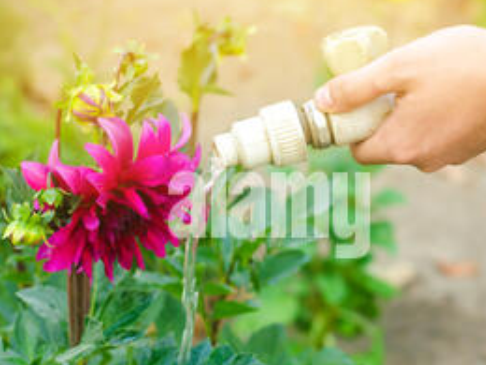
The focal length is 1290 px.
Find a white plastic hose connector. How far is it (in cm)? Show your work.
Pixel: (307, 120)
Opposite edges: (225, 165), (387, 47)
Apparent size = sqrt((387 - 225)^2 + (165 - 47)^2) = 200 px
Actual size: about 12.6 cm
Depth = focal length * actual size / apparent size = 1290 * 12.6 / 200 = 81.3 cm
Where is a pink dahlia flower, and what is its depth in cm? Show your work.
Pixel: (118, 197)
Opposite edges: (45, 264), (189, 131)
Apparent size = sqrt((189 - 45)^2 + (264 - 131)^2) = 196 px
Actual size: about 10.8 cm
Depth = focal length * actual size / apparent size = 1290 * 10.8 / 196 = 71.1 cm
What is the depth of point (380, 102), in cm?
83.7
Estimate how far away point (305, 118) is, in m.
0.827
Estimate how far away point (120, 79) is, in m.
0.739
